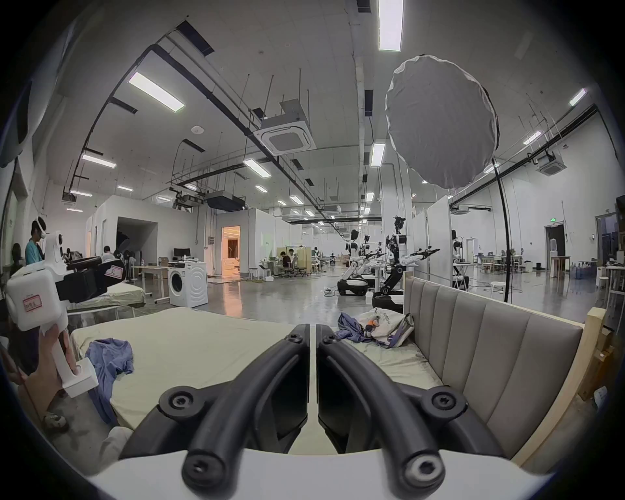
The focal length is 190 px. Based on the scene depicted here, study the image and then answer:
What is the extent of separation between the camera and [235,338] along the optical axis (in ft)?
3.200

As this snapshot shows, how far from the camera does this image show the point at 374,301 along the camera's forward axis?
2.632 metres

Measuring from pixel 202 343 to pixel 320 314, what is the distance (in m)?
2.333

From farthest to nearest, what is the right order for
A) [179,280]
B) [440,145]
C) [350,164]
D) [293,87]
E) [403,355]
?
[350,164]
[293,87]
[179,280]
[440,145]
[403,355]

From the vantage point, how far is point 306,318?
278.5 cm

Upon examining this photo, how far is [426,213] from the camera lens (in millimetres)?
3100

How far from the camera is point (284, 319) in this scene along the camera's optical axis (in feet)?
8.971

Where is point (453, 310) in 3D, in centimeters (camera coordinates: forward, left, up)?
(50.1, -48.9, -21.0)

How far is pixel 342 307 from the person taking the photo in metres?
3.341

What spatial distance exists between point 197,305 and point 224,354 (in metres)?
2.875

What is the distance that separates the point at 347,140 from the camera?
595.7cm

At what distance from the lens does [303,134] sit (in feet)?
10.477

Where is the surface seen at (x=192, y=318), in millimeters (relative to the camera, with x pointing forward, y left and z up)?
(1220, 961, -546)

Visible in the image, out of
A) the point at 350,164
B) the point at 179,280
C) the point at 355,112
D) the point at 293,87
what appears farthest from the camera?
the point at 350,164

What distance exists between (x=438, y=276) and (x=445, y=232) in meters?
0.779

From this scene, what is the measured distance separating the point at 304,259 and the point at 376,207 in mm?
3794

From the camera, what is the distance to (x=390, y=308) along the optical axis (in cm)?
241.6

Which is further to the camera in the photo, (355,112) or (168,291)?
(355,112)

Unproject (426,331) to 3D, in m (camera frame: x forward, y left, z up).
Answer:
(0.698, -0.527, -0.373)

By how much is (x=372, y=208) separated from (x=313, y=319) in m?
6.196

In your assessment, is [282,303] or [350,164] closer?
[282,303]

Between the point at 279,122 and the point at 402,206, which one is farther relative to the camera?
the point at 402,206

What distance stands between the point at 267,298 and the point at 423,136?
412.3 centimetres
